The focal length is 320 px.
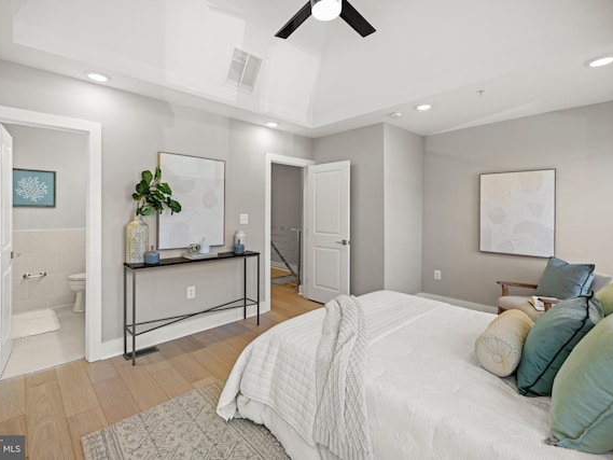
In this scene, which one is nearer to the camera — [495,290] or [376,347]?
[376,347]

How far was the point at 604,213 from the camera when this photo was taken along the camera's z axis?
329 centimetres

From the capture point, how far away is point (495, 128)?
3897 millimetres

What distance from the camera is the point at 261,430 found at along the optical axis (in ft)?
6.18

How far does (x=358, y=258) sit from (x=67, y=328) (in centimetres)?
348

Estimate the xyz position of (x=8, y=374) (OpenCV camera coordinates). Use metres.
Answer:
(-2.34, 1.13, 2.43)

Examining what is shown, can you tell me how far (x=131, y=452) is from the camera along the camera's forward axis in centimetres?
170

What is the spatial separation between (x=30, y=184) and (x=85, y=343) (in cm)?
241

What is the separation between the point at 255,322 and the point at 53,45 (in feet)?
10.2

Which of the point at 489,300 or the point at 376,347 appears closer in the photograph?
the point at 376,347

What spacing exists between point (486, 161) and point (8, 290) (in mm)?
5117

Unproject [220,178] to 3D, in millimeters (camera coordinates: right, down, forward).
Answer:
(-967, -578, 3551)

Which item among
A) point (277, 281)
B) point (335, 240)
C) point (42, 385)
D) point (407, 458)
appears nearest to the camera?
point (407, 458)

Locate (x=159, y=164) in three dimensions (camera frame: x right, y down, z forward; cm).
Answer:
(-143, -64, 308)

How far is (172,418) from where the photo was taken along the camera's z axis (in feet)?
6.52

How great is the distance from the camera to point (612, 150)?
323 centimetres

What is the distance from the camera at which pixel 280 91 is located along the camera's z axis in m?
3.54

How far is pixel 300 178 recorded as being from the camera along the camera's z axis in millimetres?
6632

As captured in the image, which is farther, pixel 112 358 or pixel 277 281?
pixel 277 281

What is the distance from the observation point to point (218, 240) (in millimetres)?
3566

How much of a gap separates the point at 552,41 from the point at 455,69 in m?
0.67

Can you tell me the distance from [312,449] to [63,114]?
2.98 metres

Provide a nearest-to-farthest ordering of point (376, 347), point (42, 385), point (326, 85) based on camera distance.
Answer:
point (376, 347) < point (42, 385) < point (326, 85)
